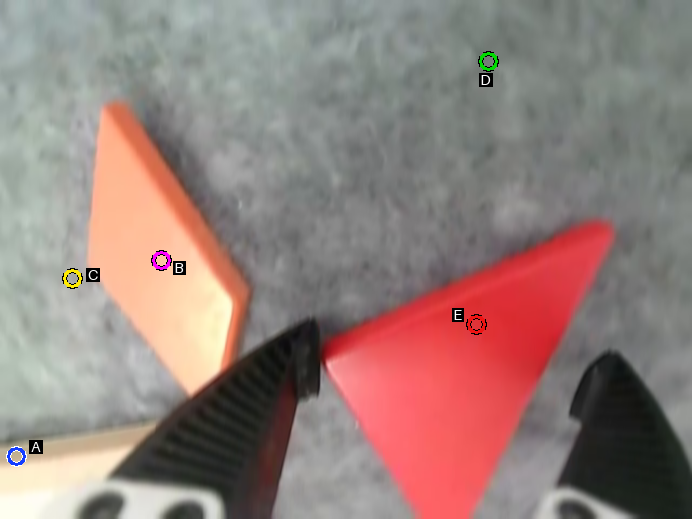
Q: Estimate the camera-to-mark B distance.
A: Approximately 10.5 centimeters.
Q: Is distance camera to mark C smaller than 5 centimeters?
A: No.
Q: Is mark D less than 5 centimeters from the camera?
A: No.
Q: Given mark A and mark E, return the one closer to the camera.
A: Mark E.
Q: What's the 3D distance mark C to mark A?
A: Approximately 5.8 centimeters.
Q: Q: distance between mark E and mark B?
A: Approximately 7.1 centimeters.
